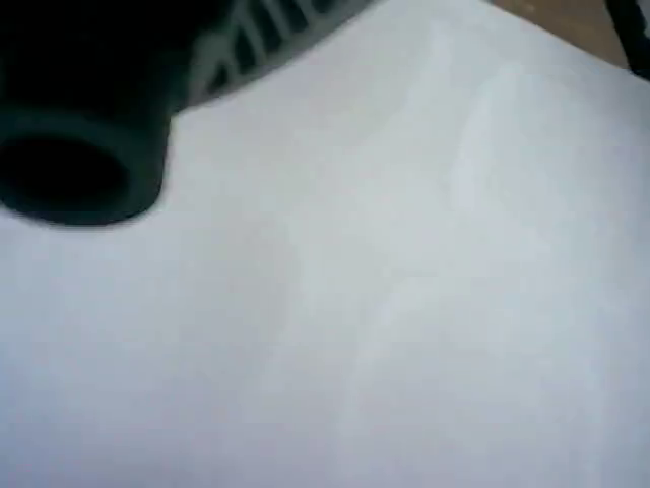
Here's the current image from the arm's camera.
- Estimate the distance from the camera to the point at <501, 78>. Measure in millimeters.
- 197 mm
- What distance separates the point at <439, 78> from the point at <501, 48> (millimeters)?
- 27 mm
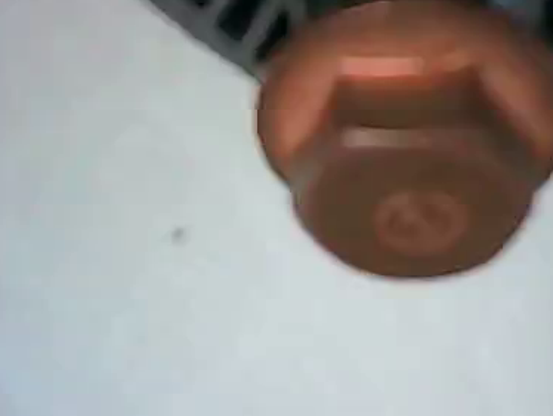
- Estimate the distance from the camera to the point at <425, 293>. Measure in millimeters.
- 253 mm
- What distance separates the point at <552, 230> from the point at <297, 293> (millimeters)?
- 92 mm
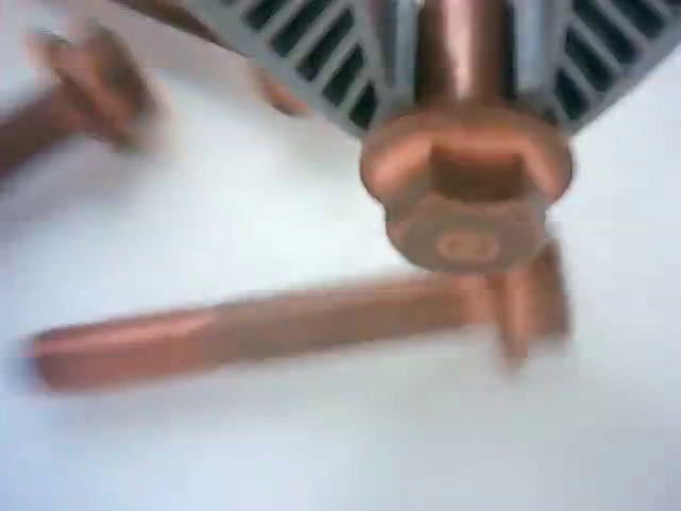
- Estimate the distance from the camera to the point at <609, 287>. Measure in millimeters.
- 170 mm
- What distance separates the point at <570, 236> from the point at <587, 282> (millimeters)?
- 19 mm
